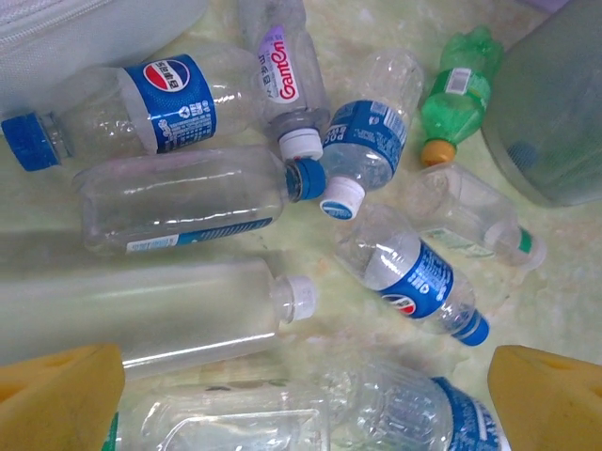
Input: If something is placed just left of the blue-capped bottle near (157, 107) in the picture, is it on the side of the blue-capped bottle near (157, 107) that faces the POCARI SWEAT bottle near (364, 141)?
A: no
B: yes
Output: A
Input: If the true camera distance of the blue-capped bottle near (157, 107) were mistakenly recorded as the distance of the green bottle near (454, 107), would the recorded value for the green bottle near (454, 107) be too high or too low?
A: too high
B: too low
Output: B
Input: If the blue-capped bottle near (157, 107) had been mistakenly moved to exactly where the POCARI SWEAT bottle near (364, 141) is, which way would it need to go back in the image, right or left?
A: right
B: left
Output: B
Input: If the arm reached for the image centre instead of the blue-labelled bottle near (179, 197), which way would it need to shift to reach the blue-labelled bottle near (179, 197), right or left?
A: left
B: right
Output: A
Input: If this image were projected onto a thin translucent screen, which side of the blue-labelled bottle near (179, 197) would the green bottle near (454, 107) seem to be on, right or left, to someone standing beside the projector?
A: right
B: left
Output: A
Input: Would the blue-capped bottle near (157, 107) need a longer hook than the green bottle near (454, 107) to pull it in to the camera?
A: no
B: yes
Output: A
